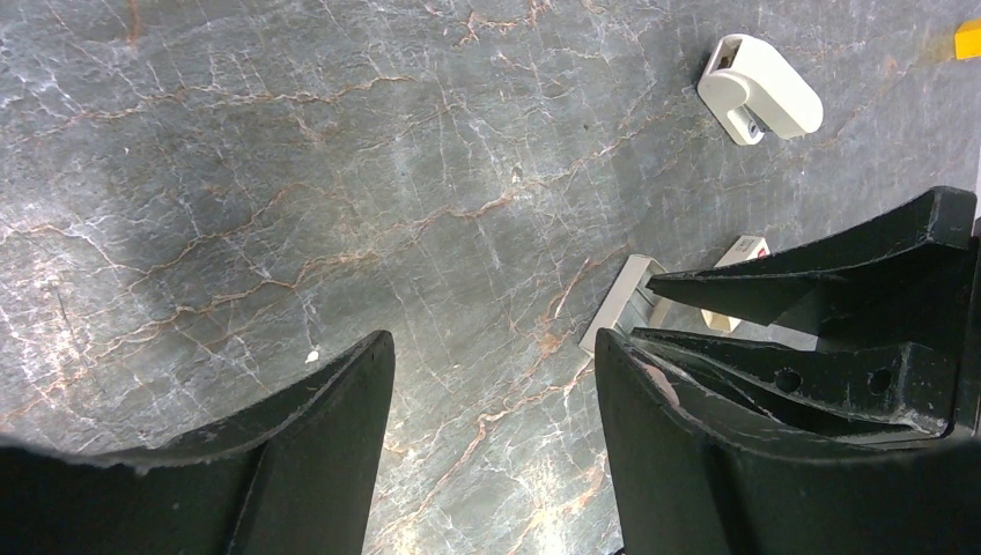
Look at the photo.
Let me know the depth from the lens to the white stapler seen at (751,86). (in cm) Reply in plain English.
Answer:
Looking through the camera, the white stapler seen at (751,86) is about 24.9 cm away.
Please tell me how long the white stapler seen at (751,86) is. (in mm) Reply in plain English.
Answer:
The span of the white stapler seen at (751,86) along its longest direction is 63 mm.
